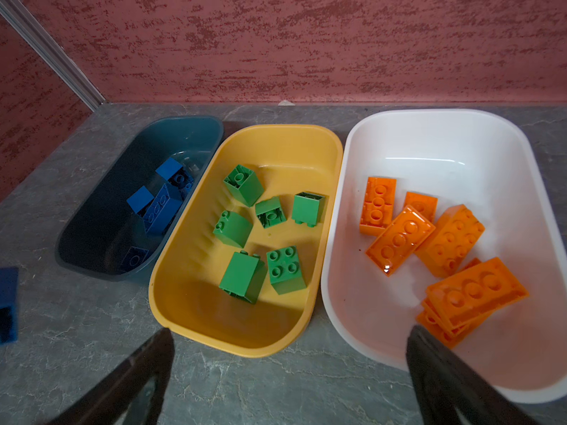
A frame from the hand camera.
Compared with the yellow tub at (294, 155), the white tub at (457, 155) sits to the right in the photo.
The yellow tub at (294, 155), as compared with the long orange lego at (410, 227), is found further to the left in the image.
In this photo, the way the green brick at (287, 281) must go, left or right, to reach the white tub at (457, 155) is right.
